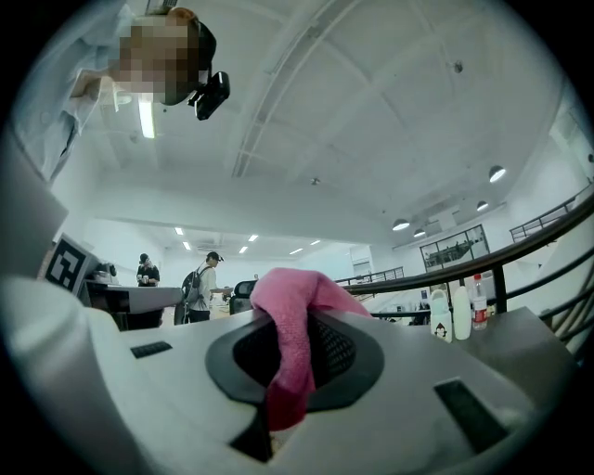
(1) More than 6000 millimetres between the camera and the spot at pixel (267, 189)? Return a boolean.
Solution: false
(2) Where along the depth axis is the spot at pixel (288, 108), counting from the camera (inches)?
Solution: about 71.5 inches
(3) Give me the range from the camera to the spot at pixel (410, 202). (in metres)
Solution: about 4.401 metres
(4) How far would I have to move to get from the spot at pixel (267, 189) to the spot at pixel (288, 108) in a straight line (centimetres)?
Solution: about 180.4 centimetres
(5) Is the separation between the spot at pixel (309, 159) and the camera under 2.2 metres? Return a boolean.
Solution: false
